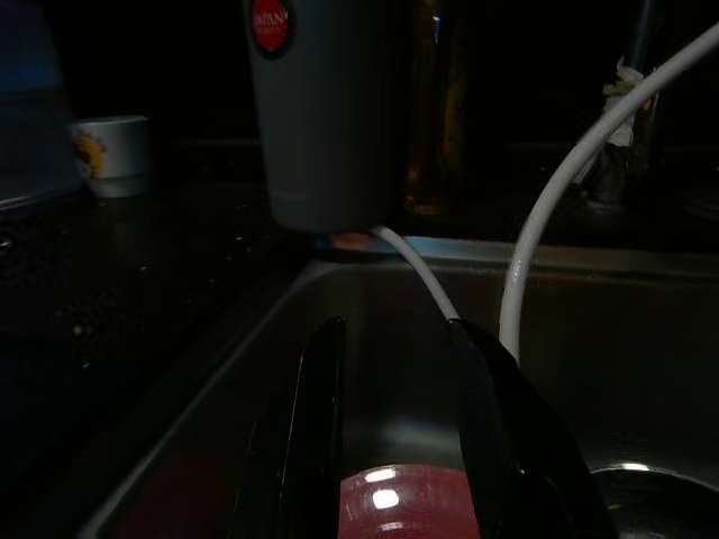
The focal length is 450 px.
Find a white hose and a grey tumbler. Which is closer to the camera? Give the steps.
White hose: pixel (700, 47), depth ≈ 25.9 cm
Grey tumbler: pixel (330, 67), depth ≈ 33.3 cm
Comparison: 25.9 < 33.3
Closer to the camera: white hose
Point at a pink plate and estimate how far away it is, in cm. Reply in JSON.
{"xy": [400, 500], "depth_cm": 31.1}
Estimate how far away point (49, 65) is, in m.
0.494
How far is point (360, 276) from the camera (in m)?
0.407
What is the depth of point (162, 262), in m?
0.340
